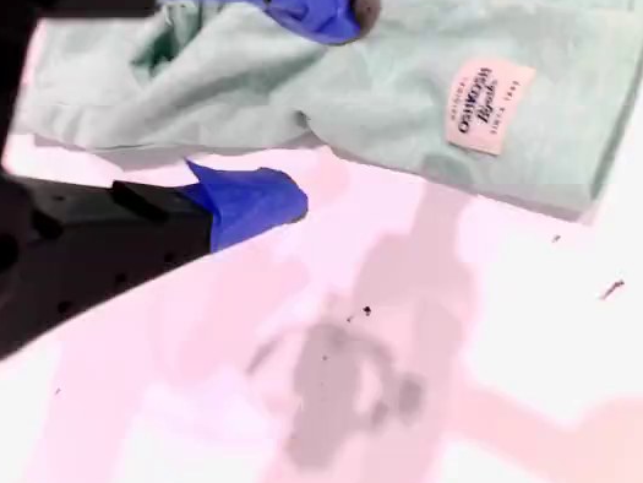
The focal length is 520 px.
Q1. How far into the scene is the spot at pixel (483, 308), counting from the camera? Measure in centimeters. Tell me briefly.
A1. The camera sees the spot at pixel (483, 308) at a depth of 14.4 centimeters.

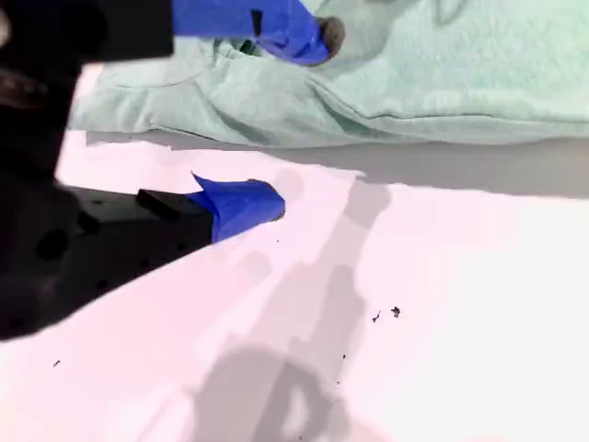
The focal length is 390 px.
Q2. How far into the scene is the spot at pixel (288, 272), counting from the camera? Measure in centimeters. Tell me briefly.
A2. The camera sees the spot at pixel (288, 272) at a depth of 15.5 centimeters.

